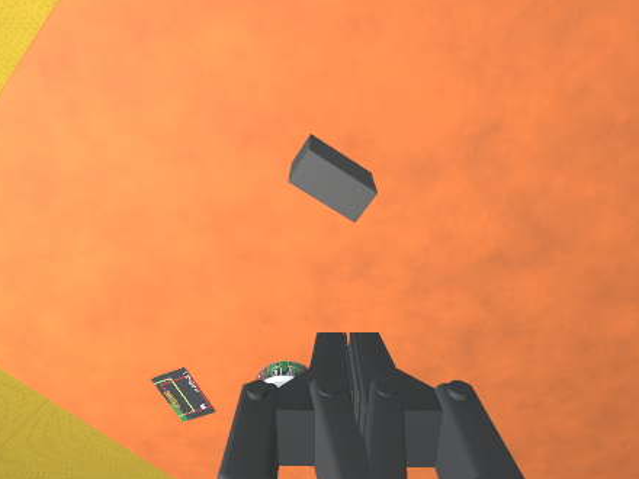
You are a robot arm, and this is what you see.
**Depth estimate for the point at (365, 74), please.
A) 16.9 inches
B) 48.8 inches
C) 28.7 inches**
A)

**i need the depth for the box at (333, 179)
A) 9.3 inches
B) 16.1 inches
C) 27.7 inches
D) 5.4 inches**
B)

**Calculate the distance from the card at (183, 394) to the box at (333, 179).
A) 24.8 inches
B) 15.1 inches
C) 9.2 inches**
B)

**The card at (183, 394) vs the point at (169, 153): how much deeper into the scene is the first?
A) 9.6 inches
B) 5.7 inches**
B)

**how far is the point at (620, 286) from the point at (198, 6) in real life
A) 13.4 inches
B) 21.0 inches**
B)

